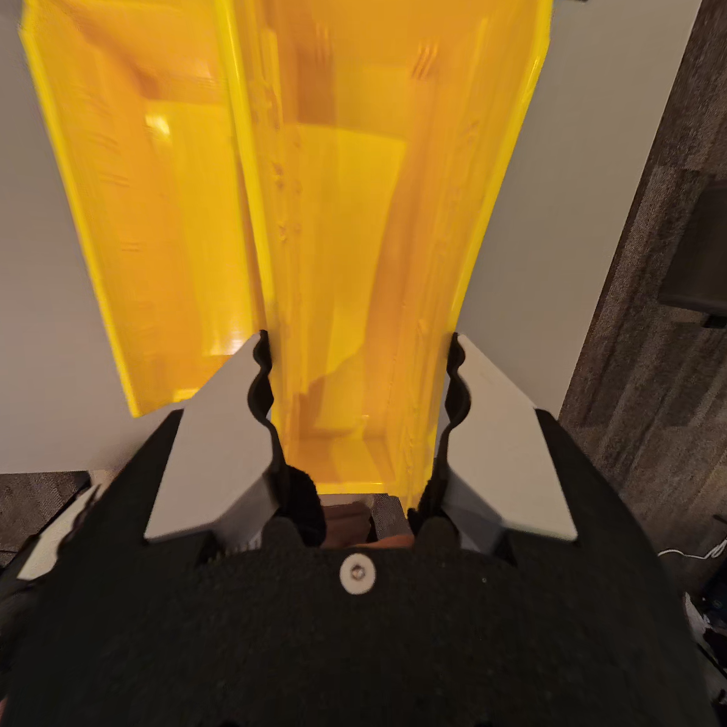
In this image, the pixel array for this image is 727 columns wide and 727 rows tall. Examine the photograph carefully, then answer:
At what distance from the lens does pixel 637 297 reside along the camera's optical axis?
1.161m

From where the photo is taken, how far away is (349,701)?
3.8 cm

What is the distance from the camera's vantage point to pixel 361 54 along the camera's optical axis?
0.173 metres

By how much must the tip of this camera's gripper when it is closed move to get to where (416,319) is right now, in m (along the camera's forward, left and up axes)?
(0.049, -0.036, 0.014)

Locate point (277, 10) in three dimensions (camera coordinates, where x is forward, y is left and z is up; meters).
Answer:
(0.148, 0.042, 0.171)

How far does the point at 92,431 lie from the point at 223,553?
0.494 meters

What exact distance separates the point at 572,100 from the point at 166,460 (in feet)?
1.687

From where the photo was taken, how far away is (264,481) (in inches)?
2.70

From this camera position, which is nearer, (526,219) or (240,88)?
(240,88)

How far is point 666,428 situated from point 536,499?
6.497ft

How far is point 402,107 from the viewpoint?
0.192 metres

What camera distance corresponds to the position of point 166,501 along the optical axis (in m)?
0.064

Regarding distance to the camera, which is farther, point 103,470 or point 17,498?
point 17,498

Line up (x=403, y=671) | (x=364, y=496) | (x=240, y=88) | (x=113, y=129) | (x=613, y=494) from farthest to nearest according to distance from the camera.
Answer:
(x=364, y=496) > (x=113, y=129) > (x=240, y=88) > (x=613, y=494) > (x=403, y=671)

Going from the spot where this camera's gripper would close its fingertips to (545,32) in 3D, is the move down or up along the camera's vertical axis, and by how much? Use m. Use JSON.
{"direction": "up", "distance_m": 0.096}

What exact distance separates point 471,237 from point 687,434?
2.062 m

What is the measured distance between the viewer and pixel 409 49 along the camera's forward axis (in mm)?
168

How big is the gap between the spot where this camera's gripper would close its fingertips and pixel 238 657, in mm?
125

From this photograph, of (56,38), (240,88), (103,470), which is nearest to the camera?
(240,88)

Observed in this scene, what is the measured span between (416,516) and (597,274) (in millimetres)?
444

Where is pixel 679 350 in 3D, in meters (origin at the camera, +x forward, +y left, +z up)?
(1.282, -1.330, 0.053)

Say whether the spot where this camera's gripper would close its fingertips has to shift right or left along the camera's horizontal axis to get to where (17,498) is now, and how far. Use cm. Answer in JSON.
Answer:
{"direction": "left", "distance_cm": 127.7}

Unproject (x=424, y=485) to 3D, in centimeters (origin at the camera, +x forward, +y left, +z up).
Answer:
(19.8, -3.9, -7.9)

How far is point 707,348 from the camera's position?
4.249 feet

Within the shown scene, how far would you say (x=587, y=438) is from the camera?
4.598ft

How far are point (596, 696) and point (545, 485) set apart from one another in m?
0.035

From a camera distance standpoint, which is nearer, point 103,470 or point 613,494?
point 613,494
